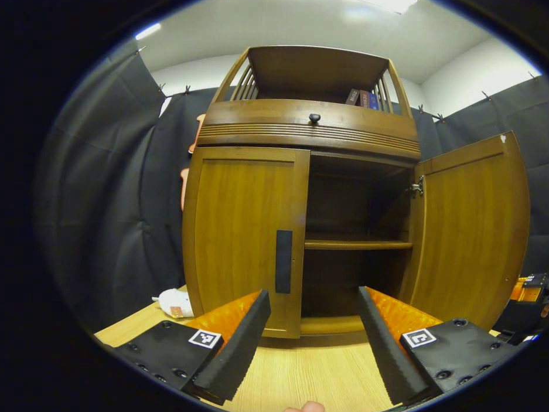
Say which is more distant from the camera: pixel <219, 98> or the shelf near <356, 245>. Pixel <219, 98>.
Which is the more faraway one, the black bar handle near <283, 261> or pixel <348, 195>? Pixel <348, 195>.
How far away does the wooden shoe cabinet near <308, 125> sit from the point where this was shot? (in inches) 15.1 in.
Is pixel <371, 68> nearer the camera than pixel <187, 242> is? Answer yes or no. No.
